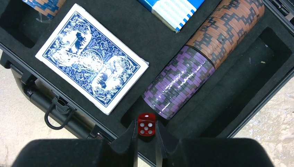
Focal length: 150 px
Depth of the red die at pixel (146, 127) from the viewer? about 139mm
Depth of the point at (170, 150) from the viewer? about 70mm
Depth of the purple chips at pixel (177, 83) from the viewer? about 138mm
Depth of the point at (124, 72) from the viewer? about 147mm
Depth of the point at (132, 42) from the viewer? about 149mm
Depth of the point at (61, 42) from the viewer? about 143mm
